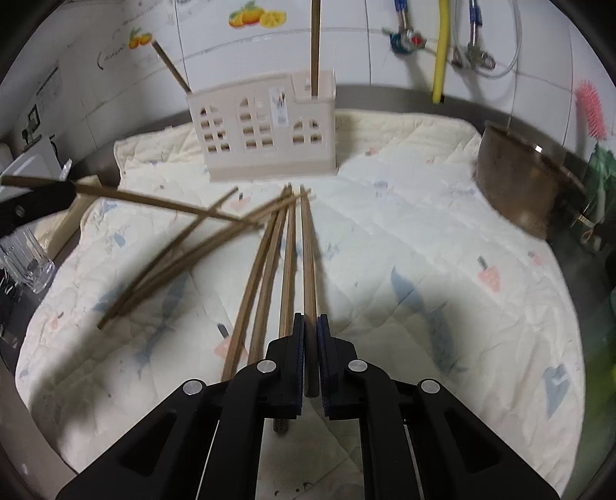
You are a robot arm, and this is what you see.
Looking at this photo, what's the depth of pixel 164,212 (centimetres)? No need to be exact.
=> 28 centimetres
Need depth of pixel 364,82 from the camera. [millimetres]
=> 315 millimetres
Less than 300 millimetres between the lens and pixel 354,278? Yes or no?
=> yes
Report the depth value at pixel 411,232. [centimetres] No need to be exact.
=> 21 centimetres
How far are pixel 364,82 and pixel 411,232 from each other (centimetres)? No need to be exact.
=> 30 centimetres
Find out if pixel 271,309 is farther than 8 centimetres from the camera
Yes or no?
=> yes
